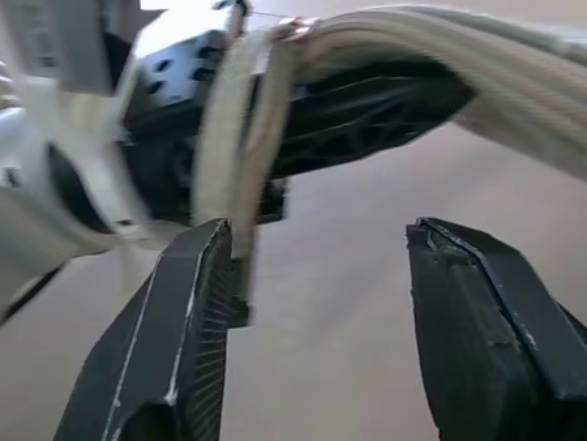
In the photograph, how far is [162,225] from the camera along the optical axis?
162 millimetres

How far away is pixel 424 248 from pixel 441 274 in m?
0.011

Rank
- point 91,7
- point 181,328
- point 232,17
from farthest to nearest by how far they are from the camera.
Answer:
point 232,17 > point 91,7 > point 181,328

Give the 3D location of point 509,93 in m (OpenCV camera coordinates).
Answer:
(0.043, -0.025, 0.102)

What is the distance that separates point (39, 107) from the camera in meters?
0.135

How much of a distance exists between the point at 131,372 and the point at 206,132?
75 mm

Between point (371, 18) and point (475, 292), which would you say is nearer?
point (475, 292)

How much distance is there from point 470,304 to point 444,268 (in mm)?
11

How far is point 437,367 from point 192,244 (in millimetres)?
43

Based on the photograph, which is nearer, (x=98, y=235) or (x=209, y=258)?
(x=209, y=258)

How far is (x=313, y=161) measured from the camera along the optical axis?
147 mm

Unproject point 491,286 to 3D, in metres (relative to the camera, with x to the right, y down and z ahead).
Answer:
(0.027, 0.009, 0.071)

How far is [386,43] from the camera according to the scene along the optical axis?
0.389 feet

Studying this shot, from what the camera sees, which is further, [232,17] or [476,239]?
[232,17]

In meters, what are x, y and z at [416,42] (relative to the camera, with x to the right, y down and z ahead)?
(0.027, -0.039, 0.112)

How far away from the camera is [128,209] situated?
5.97 inches

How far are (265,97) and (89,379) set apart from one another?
3.19 inches

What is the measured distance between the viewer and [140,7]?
0.135 metres

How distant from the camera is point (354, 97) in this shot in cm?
12.9

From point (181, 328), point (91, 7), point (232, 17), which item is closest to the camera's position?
point (181, 328)

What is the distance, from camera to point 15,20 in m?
0.115

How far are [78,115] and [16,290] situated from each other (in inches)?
3.82

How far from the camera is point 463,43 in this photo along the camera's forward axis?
0.105 m
